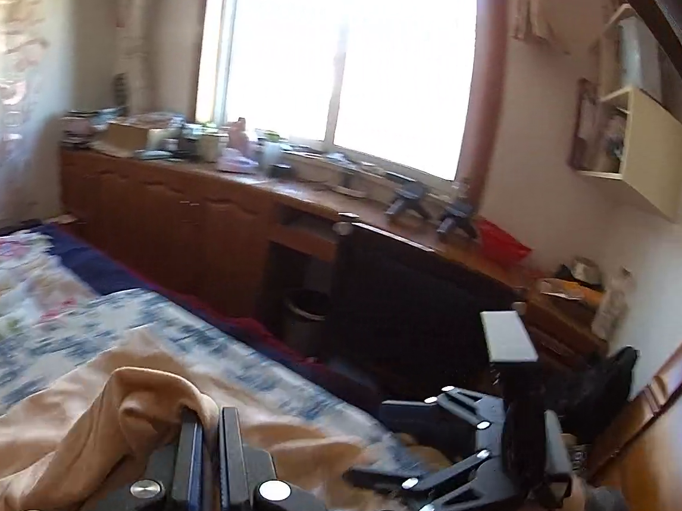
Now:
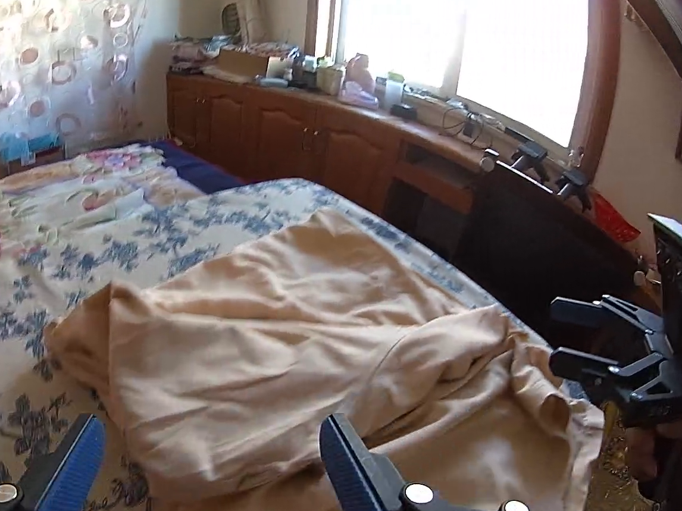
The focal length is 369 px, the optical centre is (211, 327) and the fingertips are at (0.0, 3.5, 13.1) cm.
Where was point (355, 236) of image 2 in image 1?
[156, 357]
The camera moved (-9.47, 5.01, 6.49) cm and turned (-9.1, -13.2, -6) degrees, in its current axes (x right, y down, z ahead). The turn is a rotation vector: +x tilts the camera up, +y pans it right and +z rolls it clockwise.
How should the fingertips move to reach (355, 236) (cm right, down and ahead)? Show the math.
In image 1: (156, 357)
Lens distortion: too large to triangulate
Estimated depth ≈ 30.2 cm
Right of the camera ≈ 12.8 cm
Down from the camera ≈ -8.1 cm
From the fingertips = (right, down, depth) − fingertips = (12.8, -8.1, 30.2) − (0.0, 3.5, 13.1) = (12.8, -11.6, 17.1) cm
Between the fingers? no
